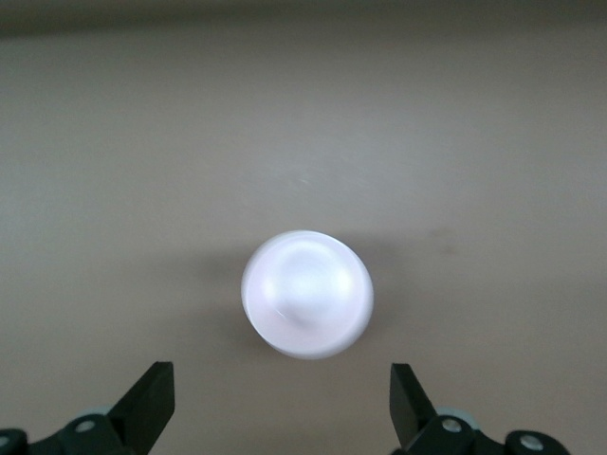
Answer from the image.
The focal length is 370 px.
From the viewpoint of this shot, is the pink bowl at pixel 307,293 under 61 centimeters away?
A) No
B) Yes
B
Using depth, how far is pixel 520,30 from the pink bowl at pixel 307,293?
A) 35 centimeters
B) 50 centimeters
A
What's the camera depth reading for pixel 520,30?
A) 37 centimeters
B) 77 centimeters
A
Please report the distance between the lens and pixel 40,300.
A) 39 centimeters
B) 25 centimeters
A
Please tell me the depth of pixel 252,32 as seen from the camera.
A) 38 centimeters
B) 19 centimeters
A
